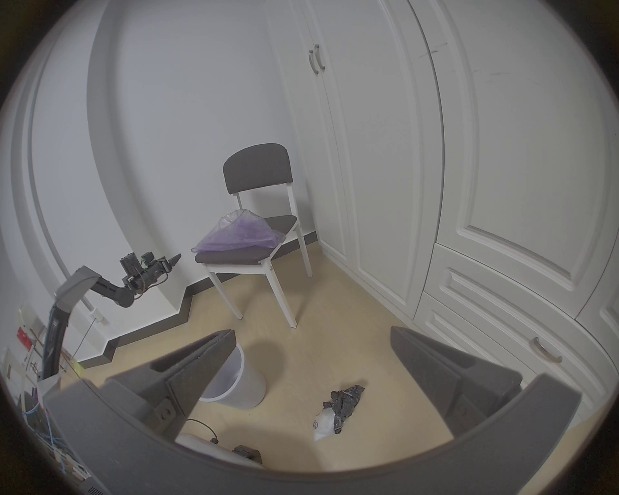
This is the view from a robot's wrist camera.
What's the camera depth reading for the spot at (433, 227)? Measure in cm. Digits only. 36.2
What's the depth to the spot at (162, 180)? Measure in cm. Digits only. 76.9
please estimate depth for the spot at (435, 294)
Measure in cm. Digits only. 42.2
